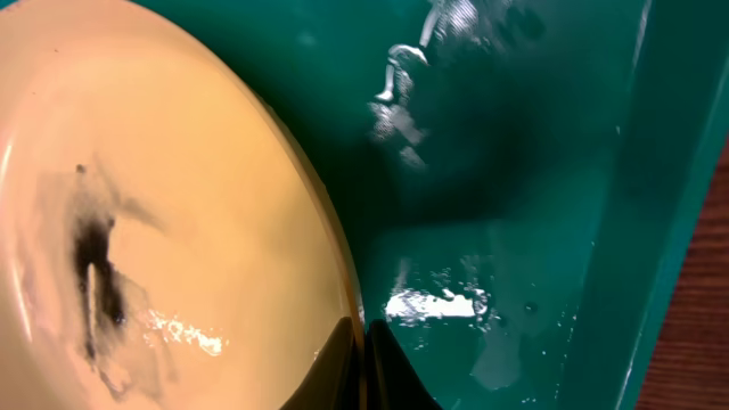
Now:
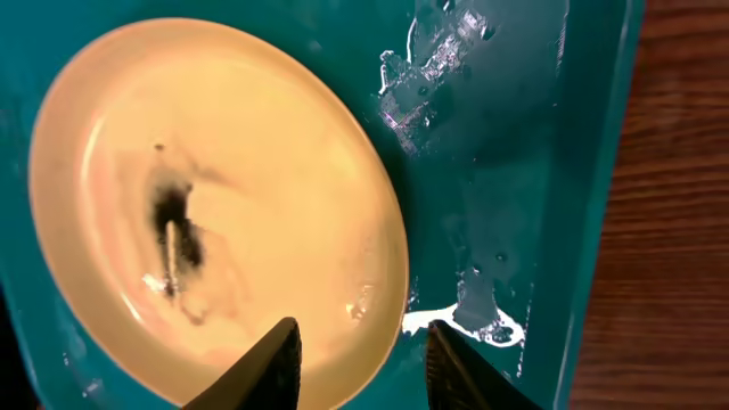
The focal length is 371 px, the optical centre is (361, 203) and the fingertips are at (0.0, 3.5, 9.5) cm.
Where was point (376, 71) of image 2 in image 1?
[380, 71]
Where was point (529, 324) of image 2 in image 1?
[560, 386]
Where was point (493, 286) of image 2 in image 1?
[519, 342]
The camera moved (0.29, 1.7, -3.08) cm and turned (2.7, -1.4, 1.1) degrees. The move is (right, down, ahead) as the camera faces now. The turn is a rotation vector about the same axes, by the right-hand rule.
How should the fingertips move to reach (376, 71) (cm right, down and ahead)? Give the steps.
In image 1: (380, 71)
Lens distortion: small
Corrected for the turn = (380, 71) rotated by (-2.7, 1.4, -1.1) degrees = (386, 90)
Parallax in y = 90 - 71 = 19 px
Pixels from centre = 90 - 203 = -113 px
Depth = (focal length * move down - pixels from centre * move ahead) / parallax = (371 * 1.7 - (-113) * (-3.08)) / 19 = (630.7 - 348.04) / 19 = 282.66 / 19 = 14.9 cm
Right of the camera = (x - centre x) * depth / focal length = (376 - 361) * 14.9 / 371 = 0.6 cm
Down from the camera = (y - centre y) * depth / focal length = (71 - 203) * 14.9 / 371 = -5.3 cm
From the fingertips = (right, down, depth) - fingertips = (0.6, -5.3, 14.9) - (0.0, 3.5, 9.5) = (0.6, -8.8, 5.4) cm
Between the fingers? no
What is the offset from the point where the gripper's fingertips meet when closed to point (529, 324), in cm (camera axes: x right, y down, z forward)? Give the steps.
In image 1: (560, 386)
Lens distortion: small
Corrected for the turn = (560, 386) rotated by (-2.7, 1.4, -1.1) degrees = (581, 407)
Parallax in y = 407 - 324 = 83 px
Pixels from centre = 407 - 203 = 204 px
Depth = (focal length * move down - pixels from centre * move ahead) / parallax = (371 * 1.7 - 204 * (-3.08)) / 83 = (630.7 - (-628.32)) / 83 = 1259.02 / 83 = 15.2 cm
Right of the camera = (x - centre x) * depth / focal length = (529 - 361) * 15.2 / 371 = 6.9 cm
Down from the camera = (y - centre y) * depth / focal length = (324 - 203) * 15.2 / 371 = 5.0 cm
From the fingertips = (right, down, depth) - fingertips = (6.9, 5.0, 15.2) - (0.0, 3.5, 9.5) = (6.9, 1.5, 5.7) cm
Between the fingers? no
